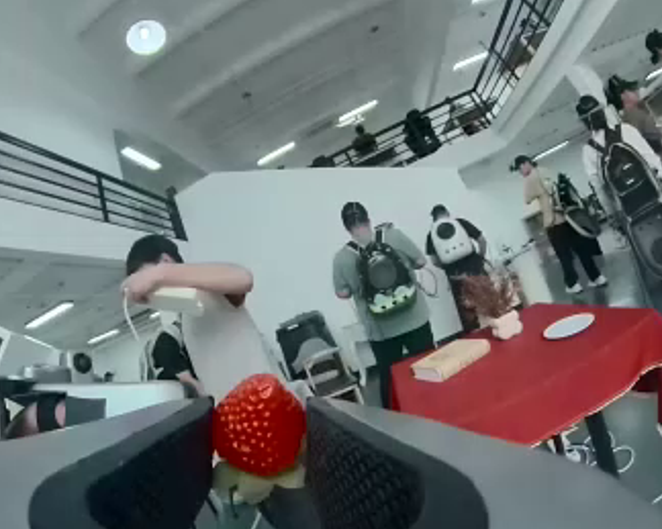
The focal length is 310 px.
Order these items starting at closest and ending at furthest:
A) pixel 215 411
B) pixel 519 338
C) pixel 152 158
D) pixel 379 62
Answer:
pixel 215 411 < pixel 519 338 < pixel 152 158 < pixel 379 62

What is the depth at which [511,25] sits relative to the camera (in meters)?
3.470

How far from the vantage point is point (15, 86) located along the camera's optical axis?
2000 mm

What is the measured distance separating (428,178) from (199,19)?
13.296 ft

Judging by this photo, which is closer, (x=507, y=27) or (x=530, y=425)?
(x=530, y=425)

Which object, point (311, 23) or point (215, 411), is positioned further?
point (311, 23)

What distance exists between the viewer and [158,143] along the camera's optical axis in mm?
4566

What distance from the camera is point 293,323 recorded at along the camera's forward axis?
11.535 ft

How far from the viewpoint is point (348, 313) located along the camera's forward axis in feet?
12.717

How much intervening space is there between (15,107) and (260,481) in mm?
4193

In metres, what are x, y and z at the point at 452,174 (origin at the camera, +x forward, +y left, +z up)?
(4.057, -1.655, 1.180)

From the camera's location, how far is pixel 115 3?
262.6 centimetres

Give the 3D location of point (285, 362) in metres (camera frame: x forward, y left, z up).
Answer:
(3.423, 0.500, -1.128)

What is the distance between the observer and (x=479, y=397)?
2.323ft

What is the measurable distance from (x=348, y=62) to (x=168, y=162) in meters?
4.043

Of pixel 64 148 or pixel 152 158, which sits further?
pixel 152 158

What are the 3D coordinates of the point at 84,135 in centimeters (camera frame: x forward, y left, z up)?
(308.1, 321.4, 175.3)

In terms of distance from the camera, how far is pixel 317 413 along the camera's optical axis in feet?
0.308

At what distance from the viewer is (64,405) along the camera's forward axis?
0.137 m

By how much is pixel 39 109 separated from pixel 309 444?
444.2 cm

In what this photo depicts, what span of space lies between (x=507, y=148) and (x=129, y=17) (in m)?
6.377

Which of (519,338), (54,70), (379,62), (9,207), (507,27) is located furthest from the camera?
(379,62)

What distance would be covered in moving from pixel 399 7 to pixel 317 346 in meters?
5.783
